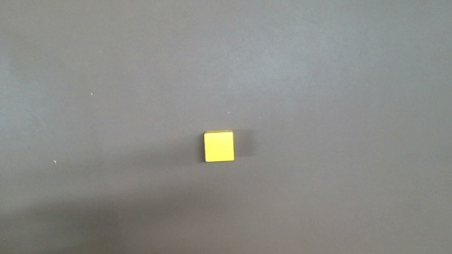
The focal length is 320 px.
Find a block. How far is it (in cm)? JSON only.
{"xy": [218, 140], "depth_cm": 54.5}
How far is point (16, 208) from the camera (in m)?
0.632
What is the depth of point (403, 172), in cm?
59.1
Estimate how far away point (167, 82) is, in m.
0.577
